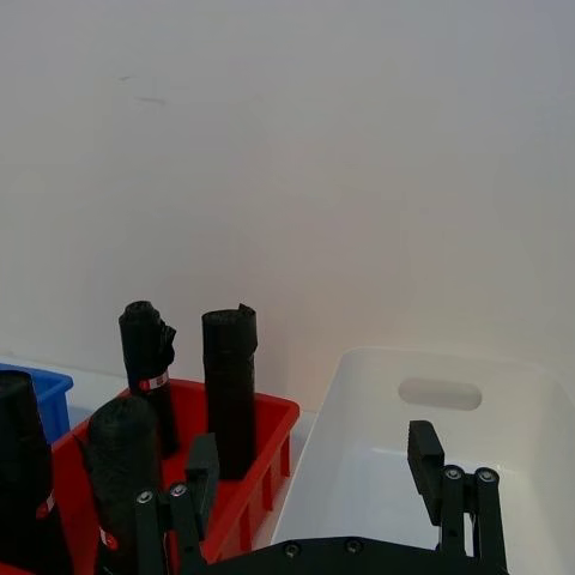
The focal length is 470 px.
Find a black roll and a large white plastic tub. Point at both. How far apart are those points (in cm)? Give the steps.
Black roll: at (228, 328), depth: about 40.1 cm
Large white plastic tub: at (504, 418), depth: about 45.1 cm
Difference across the image: about 27.3 cm
Depth difference = 45.1 - 40.1 = 5.0 cm
Distance = sqrt(difference across the image^2 + depth difference^2) = sqrt(27.3^2 + 5.0^2) = 27.8 cm
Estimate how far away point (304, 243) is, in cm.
50.9
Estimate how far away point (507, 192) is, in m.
0.432
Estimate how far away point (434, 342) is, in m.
0.500
